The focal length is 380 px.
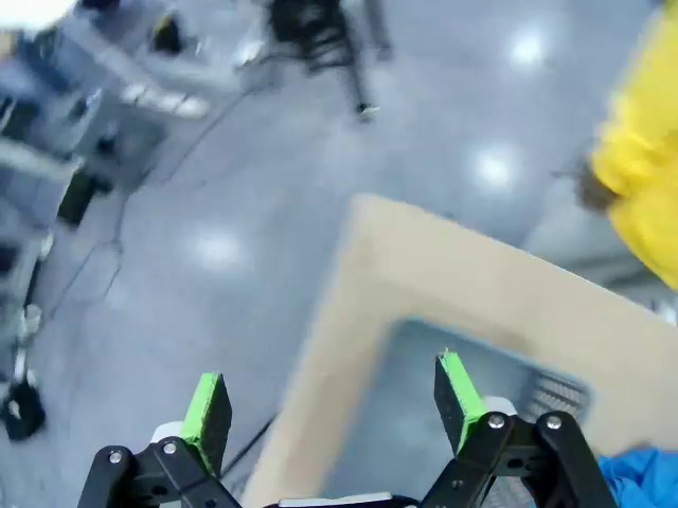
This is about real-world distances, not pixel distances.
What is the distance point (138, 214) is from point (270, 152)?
2.054ft

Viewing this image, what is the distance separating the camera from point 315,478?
44.4 centimetres

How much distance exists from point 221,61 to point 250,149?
19.01 inches

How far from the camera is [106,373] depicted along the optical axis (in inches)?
55.86

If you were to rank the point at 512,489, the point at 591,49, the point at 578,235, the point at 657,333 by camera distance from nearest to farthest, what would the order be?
1. the point at 512,489
2. the point at 657,333
3. the point at 578,235
4. the point at 591,49

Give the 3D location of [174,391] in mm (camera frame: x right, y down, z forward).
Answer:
(-662, 540, 1380)

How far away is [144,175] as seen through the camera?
147.8 cm

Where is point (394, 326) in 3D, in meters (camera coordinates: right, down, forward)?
(0.066, 0.082, 0.444)

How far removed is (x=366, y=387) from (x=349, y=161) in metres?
1.060

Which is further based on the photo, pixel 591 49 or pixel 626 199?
pixel 591 49

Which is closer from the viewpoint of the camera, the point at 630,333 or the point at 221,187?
the point at 630,333

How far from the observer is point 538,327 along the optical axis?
1.398ft

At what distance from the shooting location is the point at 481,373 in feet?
1.396

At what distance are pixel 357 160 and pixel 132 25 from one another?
156.4cm

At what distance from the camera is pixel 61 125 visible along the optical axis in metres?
1.101

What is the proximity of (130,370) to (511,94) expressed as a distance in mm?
1932

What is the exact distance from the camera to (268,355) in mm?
1346

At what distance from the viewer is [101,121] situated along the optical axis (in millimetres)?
1136

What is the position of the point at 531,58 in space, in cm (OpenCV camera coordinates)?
(81.8, -84.3, 133.3)

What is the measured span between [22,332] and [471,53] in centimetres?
246.9

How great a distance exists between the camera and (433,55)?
1381mm

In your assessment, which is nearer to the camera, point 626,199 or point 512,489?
point 512,489

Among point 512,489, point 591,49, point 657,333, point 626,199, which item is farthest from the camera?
point 591,49
